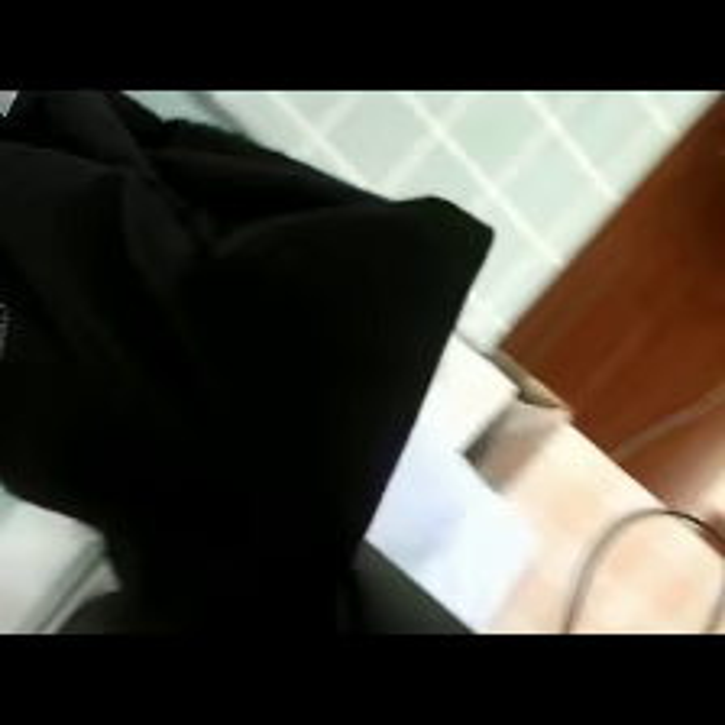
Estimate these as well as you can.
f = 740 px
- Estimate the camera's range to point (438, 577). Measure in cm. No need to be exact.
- 53 cm
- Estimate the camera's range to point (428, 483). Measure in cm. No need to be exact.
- 51 cm
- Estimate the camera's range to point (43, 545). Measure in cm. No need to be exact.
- 45 cm
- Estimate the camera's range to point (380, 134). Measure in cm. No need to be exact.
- 45 cm
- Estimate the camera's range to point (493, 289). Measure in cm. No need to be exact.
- 50 cm
